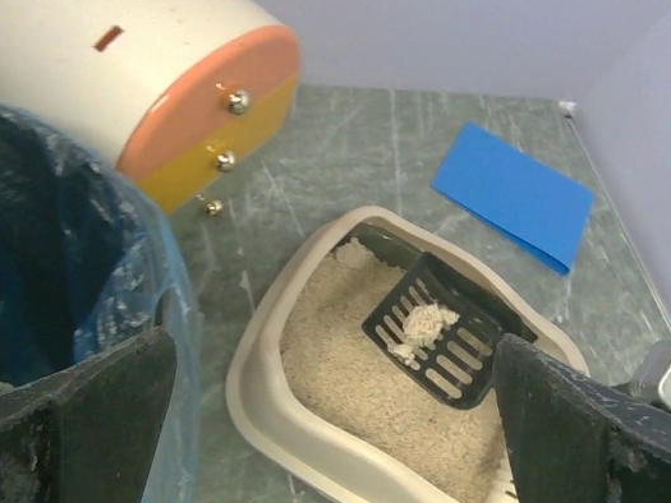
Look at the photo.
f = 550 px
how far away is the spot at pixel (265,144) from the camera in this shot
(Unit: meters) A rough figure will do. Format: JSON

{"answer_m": 0.70}

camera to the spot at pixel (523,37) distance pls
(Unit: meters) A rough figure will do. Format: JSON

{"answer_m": 0.80}

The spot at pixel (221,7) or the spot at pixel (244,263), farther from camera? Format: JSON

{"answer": "spot at pixel (244,263)"}

